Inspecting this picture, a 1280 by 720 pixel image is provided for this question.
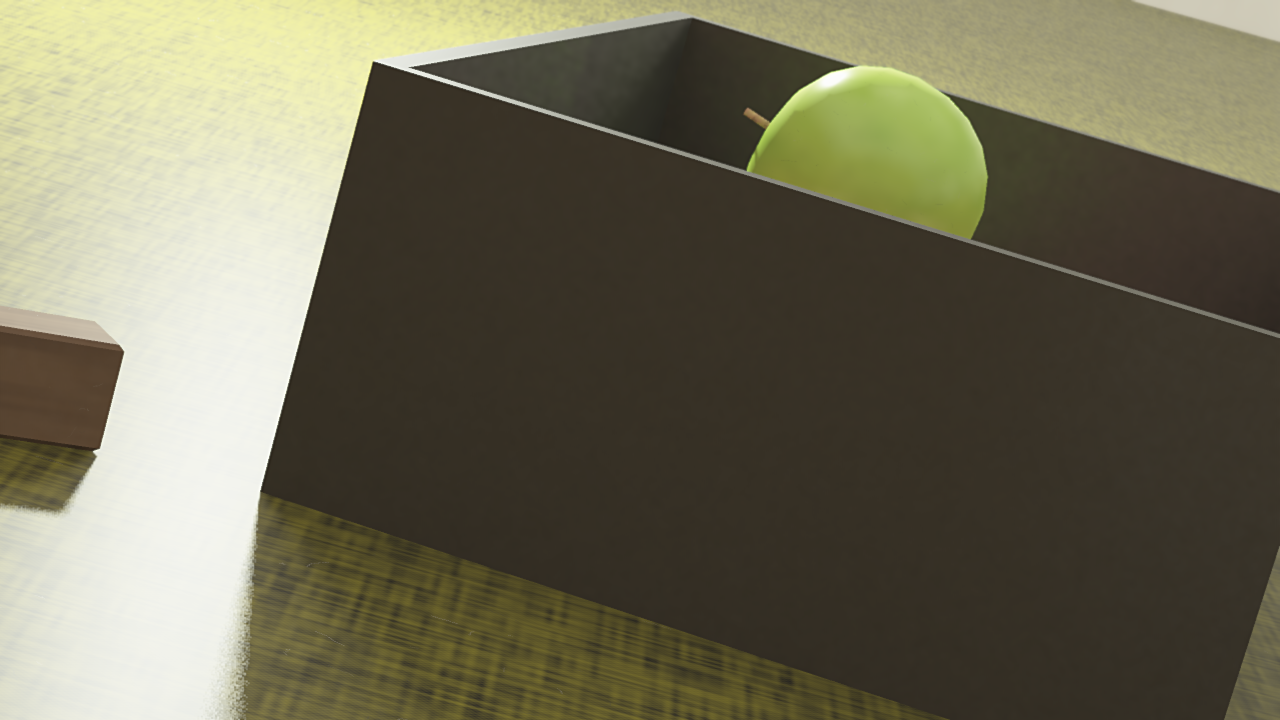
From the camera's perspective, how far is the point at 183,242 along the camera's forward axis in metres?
1.258

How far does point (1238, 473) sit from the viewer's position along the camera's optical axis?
0.896 metres

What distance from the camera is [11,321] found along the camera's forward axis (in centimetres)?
93.3

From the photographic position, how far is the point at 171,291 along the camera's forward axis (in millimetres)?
1172

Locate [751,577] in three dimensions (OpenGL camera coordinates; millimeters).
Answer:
(29, -57, -927)

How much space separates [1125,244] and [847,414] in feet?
1.229

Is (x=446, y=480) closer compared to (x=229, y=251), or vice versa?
(x=446, y=480)

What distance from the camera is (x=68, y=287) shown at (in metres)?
1.135

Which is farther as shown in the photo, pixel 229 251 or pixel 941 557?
pixel 229 251

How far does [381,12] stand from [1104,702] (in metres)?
1.252

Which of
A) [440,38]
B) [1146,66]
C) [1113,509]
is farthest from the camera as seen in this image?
[1146,66]

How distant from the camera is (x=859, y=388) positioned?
0.914m

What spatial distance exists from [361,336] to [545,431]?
0.055 m

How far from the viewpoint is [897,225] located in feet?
2.974

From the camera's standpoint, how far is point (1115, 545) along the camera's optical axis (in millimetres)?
905

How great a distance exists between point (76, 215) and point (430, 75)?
1.149 ft

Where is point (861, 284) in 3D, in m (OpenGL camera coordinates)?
(0.057, 0.019, -0.911)

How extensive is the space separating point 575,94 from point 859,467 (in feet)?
0.866

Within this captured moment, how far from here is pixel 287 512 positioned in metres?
0.941

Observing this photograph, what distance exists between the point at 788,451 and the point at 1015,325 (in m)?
0.068

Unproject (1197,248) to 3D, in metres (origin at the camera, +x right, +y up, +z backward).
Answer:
(0.197, 0.039, -1.261)

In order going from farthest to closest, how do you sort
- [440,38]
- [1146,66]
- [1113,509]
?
1. [1146,66]
2. [440,38]
3. [1113,509]
